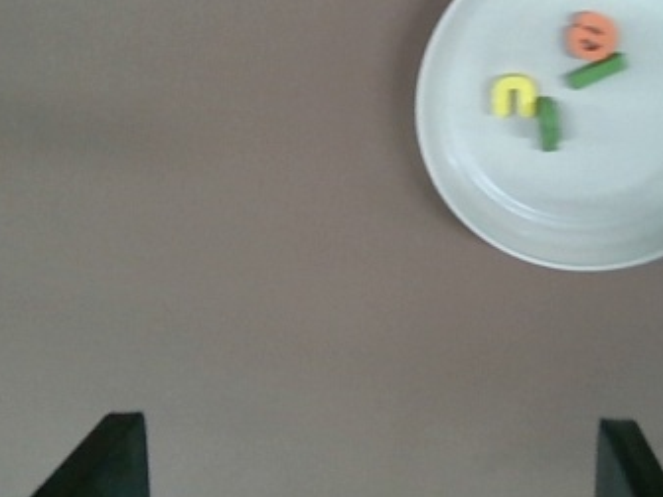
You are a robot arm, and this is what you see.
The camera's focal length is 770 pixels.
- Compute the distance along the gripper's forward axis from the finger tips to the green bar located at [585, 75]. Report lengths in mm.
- 266 mm
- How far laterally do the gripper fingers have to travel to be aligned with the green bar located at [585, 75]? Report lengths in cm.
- right 9.9 cm
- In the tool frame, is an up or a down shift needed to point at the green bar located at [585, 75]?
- up
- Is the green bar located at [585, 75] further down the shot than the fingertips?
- no
